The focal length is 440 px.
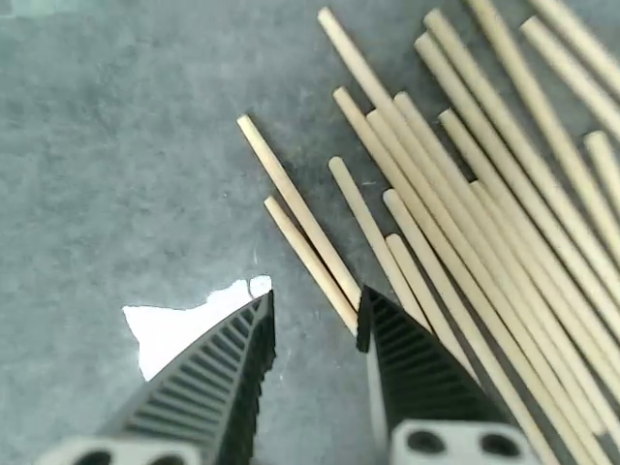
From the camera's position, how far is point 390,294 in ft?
0.563

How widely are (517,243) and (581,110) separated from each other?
2.12 inches

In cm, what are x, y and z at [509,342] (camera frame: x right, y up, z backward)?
(7.7, -4.2, -17.0)

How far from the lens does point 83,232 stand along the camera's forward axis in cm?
16.8

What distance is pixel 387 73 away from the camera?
16.0 cm

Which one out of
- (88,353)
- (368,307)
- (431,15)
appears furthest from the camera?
(88,353)

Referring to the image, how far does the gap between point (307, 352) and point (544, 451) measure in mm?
104

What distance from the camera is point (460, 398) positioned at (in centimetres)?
8.6

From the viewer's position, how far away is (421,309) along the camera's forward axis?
170mm

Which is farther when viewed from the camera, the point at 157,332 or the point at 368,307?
the point at 157,332

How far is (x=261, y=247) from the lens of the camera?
0.169 metres

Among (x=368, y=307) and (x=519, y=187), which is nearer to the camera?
(x=368, y=307)

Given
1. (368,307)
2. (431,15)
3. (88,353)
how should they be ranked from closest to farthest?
1. (368,307)
2. (431,15)
3. (88,353)

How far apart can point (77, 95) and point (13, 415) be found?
0.132 meters

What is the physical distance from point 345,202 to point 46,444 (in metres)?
0.158

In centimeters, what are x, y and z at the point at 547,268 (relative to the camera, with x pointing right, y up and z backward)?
(9.1, -1.4, -16.6)

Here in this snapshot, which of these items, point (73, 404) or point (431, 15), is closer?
point (431, 15)

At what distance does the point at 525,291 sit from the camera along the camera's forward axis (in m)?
0.166

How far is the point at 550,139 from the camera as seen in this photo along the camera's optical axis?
0.162m

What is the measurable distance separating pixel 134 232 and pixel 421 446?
0.133 metres

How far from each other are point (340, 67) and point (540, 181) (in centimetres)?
8.4

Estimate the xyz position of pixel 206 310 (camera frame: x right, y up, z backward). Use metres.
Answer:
(-0.040, -0.031, -0.173)

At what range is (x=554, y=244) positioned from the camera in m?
0.166
